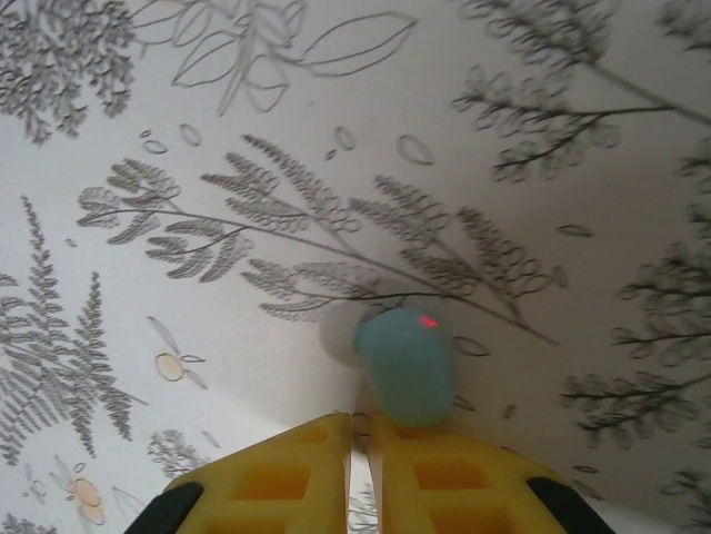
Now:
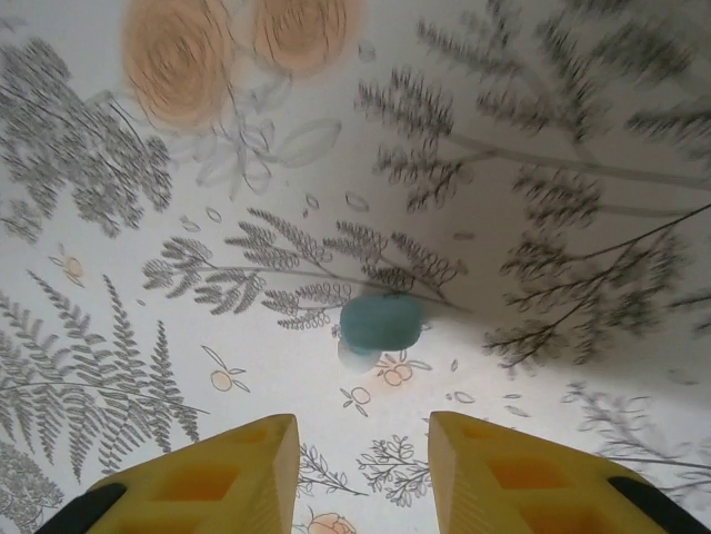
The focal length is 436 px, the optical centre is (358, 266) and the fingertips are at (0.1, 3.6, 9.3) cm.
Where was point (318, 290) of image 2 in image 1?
[328, 270]
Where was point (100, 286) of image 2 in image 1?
[16, 210]
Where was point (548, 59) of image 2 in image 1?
out of view
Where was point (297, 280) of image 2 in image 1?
[299, 252]
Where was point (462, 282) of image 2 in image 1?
[555, 298]
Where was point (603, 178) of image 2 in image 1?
out of view
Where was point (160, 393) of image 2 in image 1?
[85, 366]
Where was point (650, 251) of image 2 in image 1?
out of view
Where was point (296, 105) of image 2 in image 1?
out of view
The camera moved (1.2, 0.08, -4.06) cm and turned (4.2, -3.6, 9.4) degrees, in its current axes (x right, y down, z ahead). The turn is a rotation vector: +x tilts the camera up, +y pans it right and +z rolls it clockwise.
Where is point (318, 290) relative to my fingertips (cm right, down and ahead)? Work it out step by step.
Match in image 1: (328, 270)
Lens distortion: small
Corrected for the turn = (328, 270) rotated by (-4.2, 3.6, -9.4) degrees = (359, 304)
Parallax in x = 359 - 318 = 41 px
Pixels from centre = 359 - 358 = 1 px
Depth = (focal length × move right - pixels from centre × move ahead) / parallax = (436 × 1.2 - 1 × (-4.06)) / 41 = (523.2 - (-4.06)) / 41 = 527.26 / 41 = 12.9 cm
Right of the camera = (x - centre x) × depth / focal length = (318 - 358) × 12.9 / 436 = -1.2 cm
Down from the camera = (y - centre y) × depth / focal length = (290 - 266) × 12.9 / 436 = 0.7 cm
From the fingertips = (right, down, depth) - fingertips = (-1.2, 0.7, 12.9) - (0.1, 3.6, 9.3) = (-1.3, -2.9, 3.6) cm
Between the fingers? no
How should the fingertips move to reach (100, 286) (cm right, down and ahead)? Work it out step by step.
Match in image 1: (16, 210)
Lens distortion: small
Corrected for the turn = (16, 210) rotated by (-4.2, 3.6, -9.4) degrees = (57, 296)
Parallax in x = 57 - 100 = -43 px
Pixels from centre = 57 - 358 = -301 px
Depth = (focal length × move right - pixels from centre × move ahead) / parallax = (436 × 1.2 - (-301) × (-4.06)) / (-43) = (523.2 - 1222.06) / (-43) = -698.86 / (-43) = 16.3 cm
Right of the camera = (x - centre x) × depth / focal length = (100 - 358) × 16.3 / 436 = -9.6 cm
Down from the camera = (y - centre y) × depth / focal length = (286 - 266) × 16.3 / 436 = 0.7 cm
From the fingertips = (right, down, depth) - fingertips = (-9.6, 0.7, 16.3) - (0.1, 3.6, 9.3) = (-9.7, -2.9, 7.0) cm
Between the fingers? no
